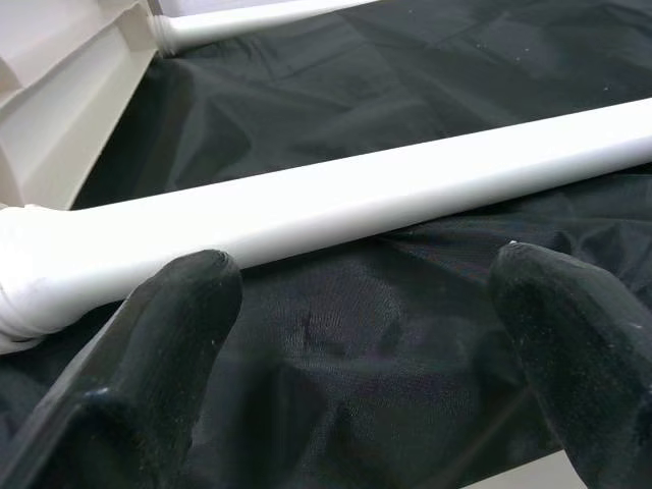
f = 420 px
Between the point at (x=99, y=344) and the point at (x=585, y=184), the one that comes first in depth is the point at (x=99, y=344).
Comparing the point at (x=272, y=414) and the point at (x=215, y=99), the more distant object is the point at (x=215, y=99).
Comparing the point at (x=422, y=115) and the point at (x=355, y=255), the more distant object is the point at (x=422, y=115).
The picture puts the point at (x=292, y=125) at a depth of twenty-five centimetres.
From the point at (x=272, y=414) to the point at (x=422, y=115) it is eighteen centimetres.
